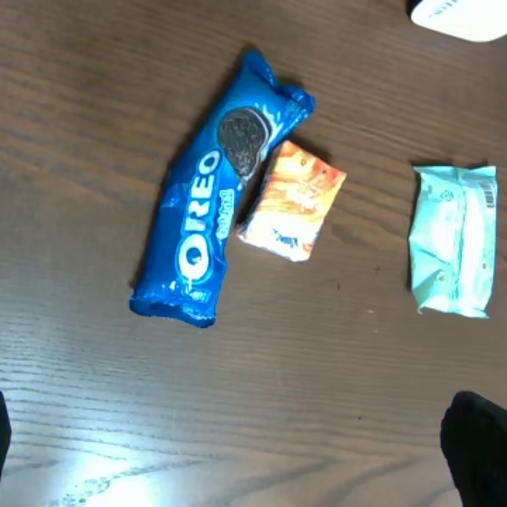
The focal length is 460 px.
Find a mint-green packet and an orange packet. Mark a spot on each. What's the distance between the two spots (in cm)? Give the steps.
Mint-green packet: pixel (452, 230), depth ≈ 35.9 cm
Orange packet: pixel (302, 182), depth ≈ 31.4 cm
Difference in the image plane ≈ 13.1 cm
Depth difference = 35.9 − 31.4 = 4.5 cm
Distance = √(difference in the image plane² + depth difference²) = √(13.1² + 4.5²) = 13.9 cm
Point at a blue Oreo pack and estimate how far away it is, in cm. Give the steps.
Location: (262, 110)
Edges: (160, 316), (273, 73)
Span in pixels = √((273 − 160)² + (316 − 73)²) = 268 px
True span ≈ 18.5 cm
Distance from the camera = focal length × true span / span in pixels = 460 × 18.5 / 268 = 31.8 cm
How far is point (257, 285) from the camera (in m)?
0.347
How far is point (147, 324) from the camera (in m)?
0.326
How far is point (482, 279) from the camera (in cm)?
37.1
